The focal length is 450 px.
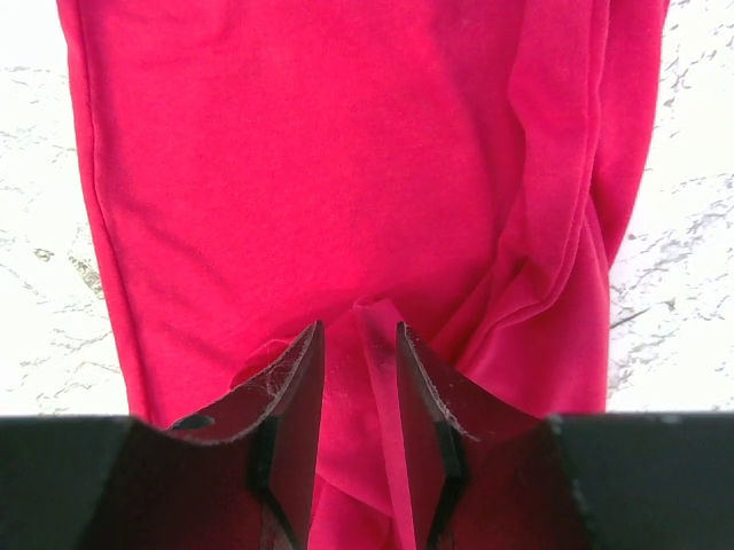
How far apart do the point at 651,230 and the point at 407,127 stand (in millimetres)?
118

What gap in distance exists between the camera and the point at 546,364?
175 millimetres

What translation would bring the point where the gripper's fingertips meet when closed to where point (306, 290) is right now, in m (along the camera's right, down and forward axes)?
(-0.023, -0.015, 0.042)

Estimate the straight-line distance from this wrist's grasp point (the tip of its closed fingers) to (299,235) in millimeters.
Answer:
60

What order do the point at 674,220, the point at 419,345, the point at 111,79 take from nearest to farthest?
the point at 419,345, the point at 111,79, the point at 674,220

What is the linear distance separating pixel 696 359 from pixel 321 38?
0.219 m

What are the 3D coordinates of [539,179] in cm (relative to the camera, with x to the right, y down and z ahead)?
(6.4, -3.5, 16.3)

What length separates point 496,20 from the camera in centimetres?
17.7

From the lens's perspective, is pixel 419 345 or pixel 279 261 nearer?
pixel 419 345

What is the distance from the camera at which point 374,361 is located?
179mm

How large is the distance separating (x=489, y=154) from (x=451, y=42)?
0.046m

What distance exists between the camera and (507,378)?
0.177m

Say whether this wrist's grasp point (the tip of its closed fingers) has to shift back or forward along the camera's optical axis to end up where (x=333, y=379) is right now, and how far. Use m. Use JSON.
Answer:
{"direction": "forward", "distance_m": 0.034}

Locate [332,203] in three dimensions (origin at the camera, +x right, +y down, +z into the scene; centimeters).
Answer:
(-1.4, -3.0, 18.6)

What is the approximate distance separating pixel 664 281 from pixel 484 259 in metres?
0.086

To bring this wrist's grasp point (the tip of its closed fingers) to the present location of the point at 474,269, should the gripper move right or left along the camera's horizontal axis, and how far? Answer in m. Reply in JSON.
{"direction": "right", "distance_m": 0.048}

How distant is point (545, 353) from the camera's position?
0.175 metres

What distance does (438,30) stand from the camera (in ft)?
0.580

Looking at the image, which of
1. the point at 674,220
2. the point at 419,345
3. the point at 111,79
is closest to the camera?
the point at 419,345

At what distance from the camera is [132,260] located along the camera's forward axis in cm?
18.6

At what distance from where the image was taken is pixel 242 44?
17.5 centimetres

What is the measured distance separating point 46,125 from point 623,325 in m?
0.262

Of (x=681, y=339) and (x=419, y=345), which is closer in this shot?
(x=419, y=345)

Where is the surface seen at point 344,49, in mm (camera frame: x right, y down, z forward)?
(-8, -90, 177)

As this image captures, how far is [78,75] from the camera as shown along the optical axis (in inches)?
6.83

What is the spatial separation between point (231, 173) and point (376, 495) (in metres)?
0.145
